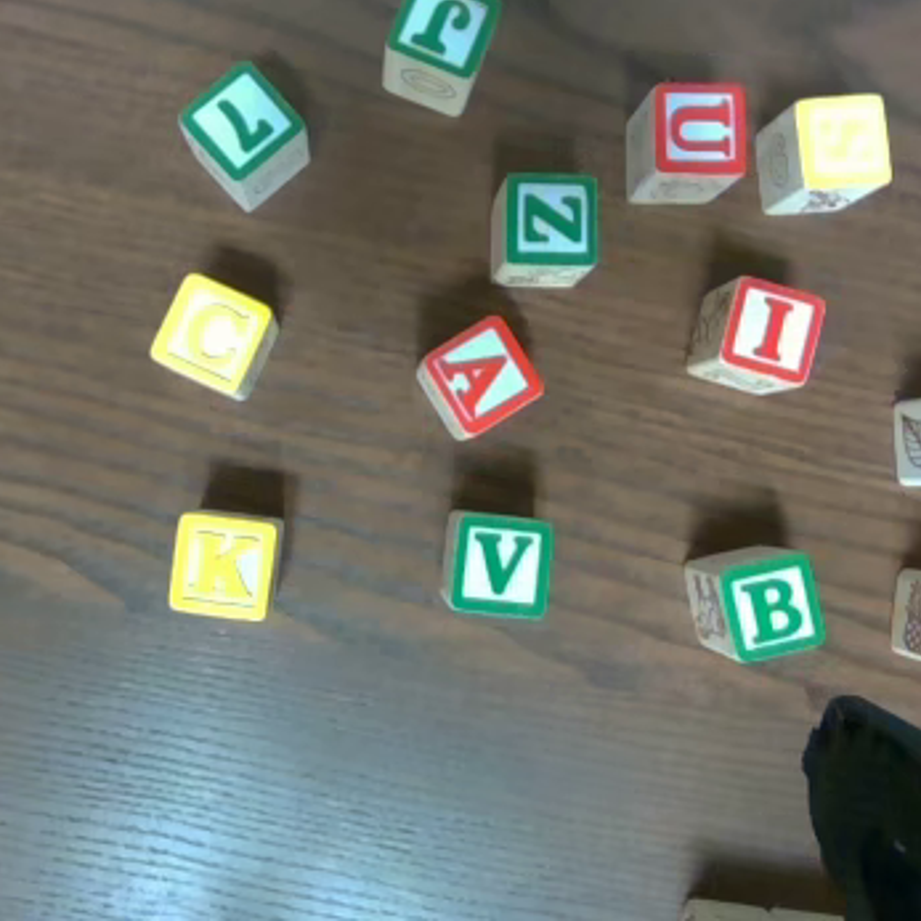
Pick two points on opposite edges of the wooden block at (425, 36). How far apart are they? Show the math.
Real span ≈ 3.1 cm
Opposite edges: (393, 24), (482, 59)
Span in pixels = √((482 − 393)² + (59 − 24)²) = 96 px
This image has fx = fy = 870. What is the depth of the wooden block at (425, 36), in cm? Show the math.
Distance from the camera = focal length × real span / span in pixels = 870 × 3.1 / 96 = 28.1 cm
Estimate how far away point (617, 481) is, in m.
0.301
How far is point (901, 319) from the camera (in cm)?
30.8
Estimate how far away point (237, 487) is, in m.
0.296
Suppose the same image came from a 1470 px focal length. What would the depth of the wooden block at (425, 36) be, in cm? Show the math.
Distance from the camera = focal length × real span / span in pixels = 1470 × 3.1 / 96 = 47.5 cm
